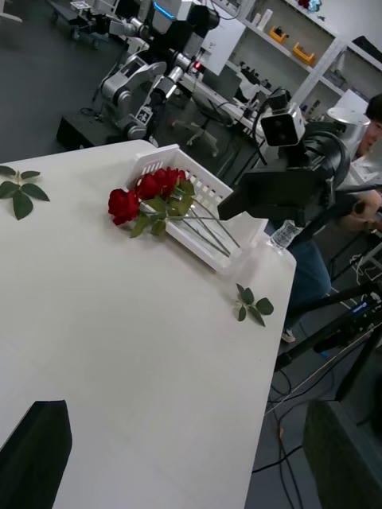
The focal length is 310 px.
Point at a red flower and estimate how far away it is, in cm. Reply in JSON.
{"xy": [123, 205], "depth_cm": 68.1}
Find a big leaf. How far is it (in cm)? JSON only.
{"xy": [21, 205], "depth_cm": 60.2}
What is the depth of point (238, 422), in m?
0.521
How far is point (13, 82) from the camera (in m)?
2.621
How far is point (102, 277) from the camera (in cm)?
58.8
